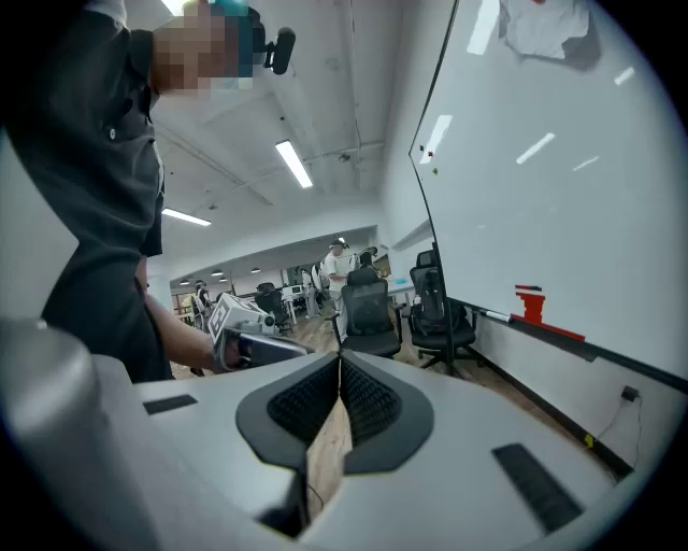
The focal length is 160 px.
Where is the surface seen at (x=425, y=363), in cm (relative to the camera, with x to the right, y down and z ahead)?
(81.6, 89.6, 141.1)

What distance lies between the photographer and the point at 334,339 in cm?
271.5

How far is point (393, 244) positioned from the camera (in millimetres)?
3338

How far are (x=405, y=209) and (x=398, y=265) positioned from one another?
4.952 feet

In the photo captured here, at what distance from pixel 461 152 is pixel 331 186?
138.67 inches

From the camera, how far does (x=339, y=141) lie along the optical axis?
7.198 ft

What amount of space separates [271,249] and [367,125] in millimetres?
3361

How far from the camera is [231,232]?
12.799 feet

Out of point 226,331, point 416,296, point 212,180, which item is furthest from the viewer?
point 212,180

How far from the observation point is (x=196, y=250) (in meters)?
3.896

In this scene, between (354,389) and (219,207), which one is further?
(219,207)

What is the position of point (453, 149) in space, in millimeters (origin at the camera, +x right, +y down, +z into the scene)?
(420, -480, 461)

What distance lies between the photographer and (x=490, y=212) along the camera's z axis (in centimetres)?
39.5

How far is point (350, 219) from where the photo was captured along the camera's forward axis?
12.327 ft

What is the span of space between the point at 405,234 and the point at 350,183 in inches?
74.98

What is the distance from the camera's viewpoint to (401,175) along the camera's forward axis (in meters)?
2.148

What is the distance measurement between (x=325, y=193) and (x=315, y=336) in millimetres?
3291

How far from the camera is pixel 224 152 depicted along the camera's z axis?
187.1cm

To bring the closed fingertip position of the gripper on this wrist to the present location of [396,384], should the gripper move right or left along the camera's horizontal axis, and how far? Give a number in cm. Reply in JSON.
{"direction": "right", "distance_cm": 3.1}

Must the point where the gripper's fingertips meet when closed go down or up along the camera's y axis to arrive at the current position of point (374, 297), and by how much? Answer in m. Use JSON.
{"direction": "down", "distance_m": 0.196}

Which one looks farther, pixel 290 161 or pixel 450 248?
pixel 290 161

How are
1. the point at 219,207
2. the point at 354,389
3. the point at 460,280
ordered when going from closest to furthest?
the point at 354,389 → the point at 460,280 → the point at 219,207

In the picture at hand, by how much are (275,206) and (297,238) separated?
107.7 cm

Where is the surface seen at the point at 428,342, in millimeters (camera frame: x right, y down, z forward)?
(683, 556, 1169)

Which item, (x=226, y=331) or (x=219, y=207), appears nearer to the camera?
(x=226, y=331)

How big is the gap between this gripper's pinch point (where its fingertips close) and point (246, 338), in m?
0.133

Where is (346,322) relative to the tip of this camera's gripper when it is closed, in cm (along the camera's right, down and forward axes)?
(3.9, 47.6, 162.5)
